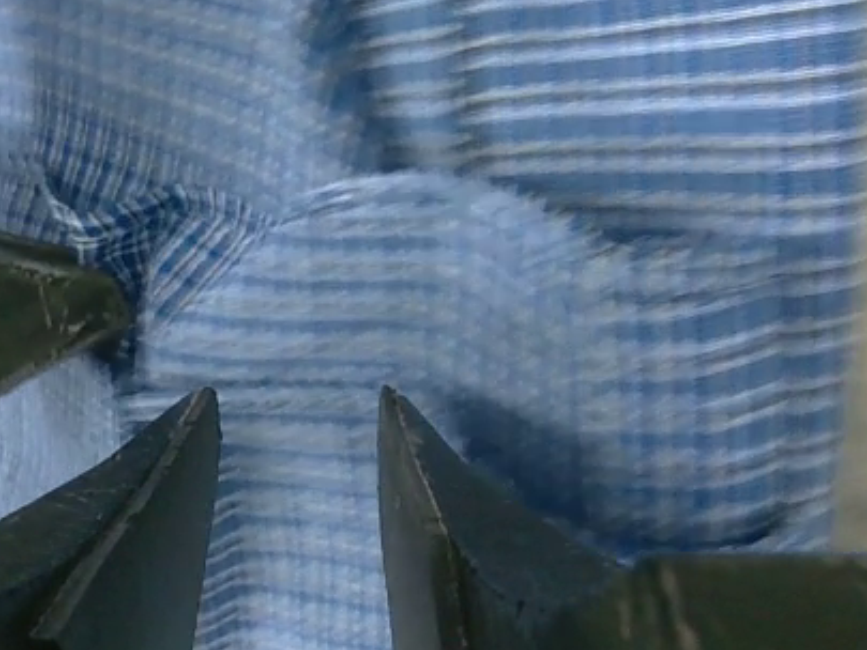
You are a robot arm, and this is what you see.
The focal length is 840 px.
1. Give the straight-line distance between the blue fabric at (587, 120) and the tool tip.
about 7.0 centimetres
